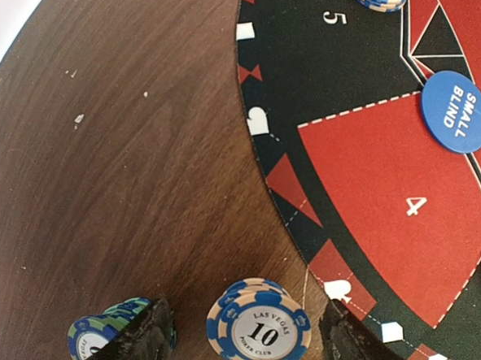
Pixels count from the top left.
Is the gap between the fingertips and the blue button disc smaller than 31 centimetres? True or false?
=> true
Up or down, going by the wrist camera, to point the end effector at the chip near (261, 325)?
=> down
